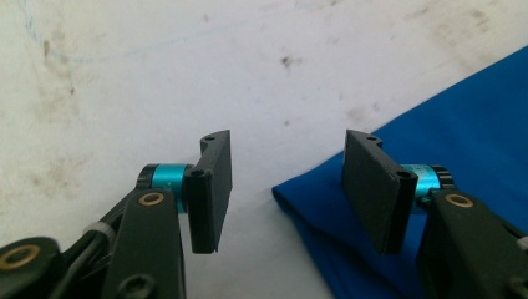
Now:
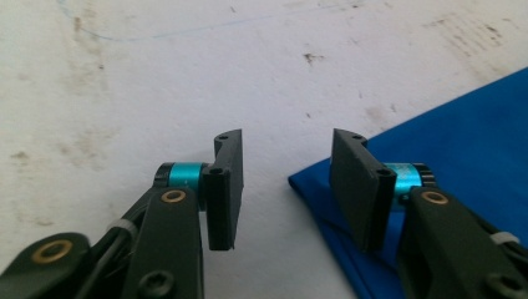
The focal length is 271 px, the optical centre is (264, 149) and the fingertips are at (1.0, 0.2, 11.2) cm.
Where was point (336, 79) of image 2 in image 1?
[315, 82]
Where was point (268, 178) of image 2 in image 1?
[246, 193]
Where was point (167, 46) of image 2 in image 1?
[139, 63]
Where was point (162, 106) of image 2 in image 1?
[135, 126]
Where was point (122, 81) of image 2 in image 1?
[94, 104]
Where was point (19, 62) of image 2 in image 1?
out of view
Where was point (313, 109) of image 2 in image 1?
[291, 115]
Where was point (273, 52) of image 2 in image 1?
[248, 60]
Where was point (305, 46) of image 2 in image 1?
[282, 50]
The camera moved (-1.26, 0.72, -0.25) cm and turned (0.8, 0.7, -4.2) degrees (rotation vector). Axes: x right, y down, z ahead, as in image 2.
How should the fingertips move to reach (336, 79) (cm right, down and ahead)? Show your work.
Match in image 1: (315, 82)
Lens distortion: small
Without the rotation = (315, 82) rotated by (-0.8, -0.7, 4.2) degrees = (316, 90)
Shift in x = 316 - 336 = -20 px
Pixels from centre = 316 - 264 = 52 px
Depth = (focal length * move right - pixels from centre * move ahead) / shift = (271 * (-1.26) - 52 * (-0.25)) / (-20) = (-341.46 - (-13)) / (-20) = -328.46 / (-20) = 16.4 cm
Right of the camera = (x - centre x) * depth / focal length = (336 - 264) * 16.4 / 271 = 4.4 cm
Down from the camera = (y - centre y) * depth / focal length = (79 - 149) * 16.4 / 271 = -4.2 cm
From the fingertips = (right, down, depth) - fingertips = (4.4, -4.2, 16.4) - (1.0, 0.2, 11.2) = (3.4, -4.4, 5.2) cm
Would closing now pinch that exact spot? no
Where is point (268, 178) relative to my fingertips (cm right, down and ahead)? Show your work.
Match in image 1: (246, 193)
Lens distortion: small
Without the rotation = (246, 193) rotated by (-0.8, -0.7, 4.2) degrees = (239, 195)
Shift in x = 239 - 268 = -29 px
Pixels from centre = 239 - 264 = -25 px
Depth = (focal length * move right - pixels from centre * move ahead) / shift = (271 * (-1.26) - (-25) * (-0.25)) / (-29) = (-341.46 - 6.25) / (-29) = -347.71 / (-29) = 12.0 cm
Right of the camera = (x - centre x) * depth / focal length = (268 - 264) * 12.0 / 271 = 0.2 cm
Down from the camera = (y - centre y) * depth / focal length = (178 - 149) * 12.0 / 271 = 1.3 cm
From the fingertips = (right, down, depth) - fingertips = (0.2, 1.3, 12.0) - (1.0, 0.2, 11.2) = (-0.8, 1.1, 0.8) cm
Would closing now pinch that exact spot? maybe
